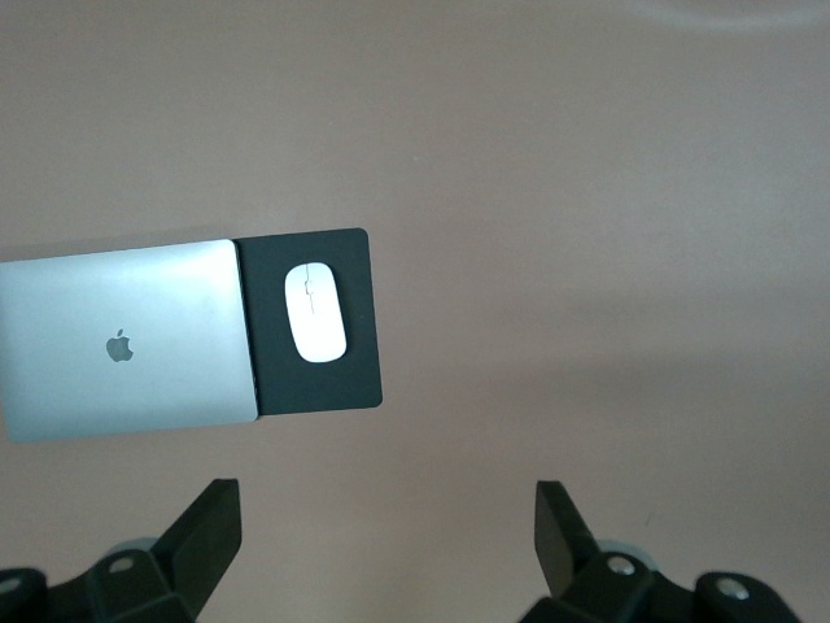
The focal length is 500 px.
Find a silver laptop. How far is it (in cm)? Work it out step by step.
Position in the image: (122, 340)
Opposite edges: (114, 252), (130, 431)
Size in the image = √((130 - 114)² + (431 - 252)²) = 180 px
Real size ≈ 20.8 cm
Distance = focal length · real size / size in the image = 500 · 20.8 / 180 = 57.8 cm
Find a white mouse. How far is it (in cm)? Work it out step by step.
Position in the image: (315, 318)
Opposite edges: (305, 263), (323, 363)
Size in the image = √((323 - 305)² + (363 - 263)²) = 102 px
Real size ≈ 11.5 cm
Distance = focal length · real size / size in the image = 500 · 11.5 / 102 = 56.4 cm
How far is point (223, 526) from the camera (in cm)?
13.9
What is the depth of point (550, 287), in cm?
57.5
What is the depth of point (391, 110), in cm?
55.8
